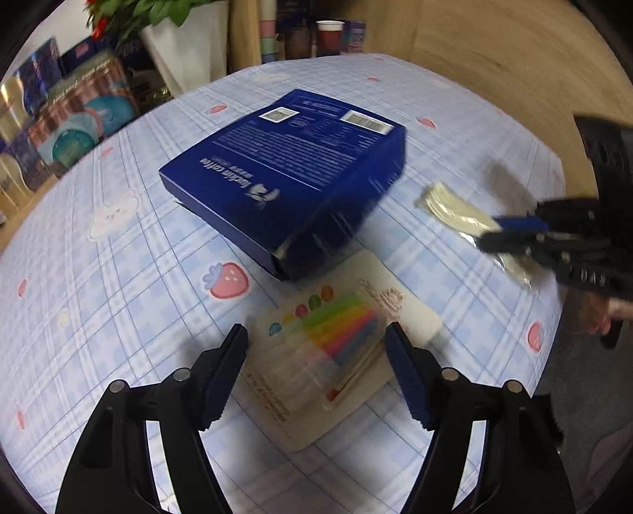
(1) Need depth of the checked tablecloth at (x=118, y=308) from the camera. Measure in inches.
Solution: 5.0 in.
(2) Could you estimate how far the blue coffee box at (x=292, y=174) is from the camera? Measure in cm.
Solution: 13.0 cm.
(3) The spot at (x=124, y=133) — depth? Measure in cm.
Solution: It's roughly 24.9 cm from the lens.
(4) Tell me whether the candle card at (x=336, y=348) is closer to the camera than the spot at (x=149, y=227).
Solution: yep
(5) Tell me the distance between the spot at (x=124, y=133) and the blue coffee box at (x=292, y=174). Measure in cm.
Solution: About 34.2 cm apart.
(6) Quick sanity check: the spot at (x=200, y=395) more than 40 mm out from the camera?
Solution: yep
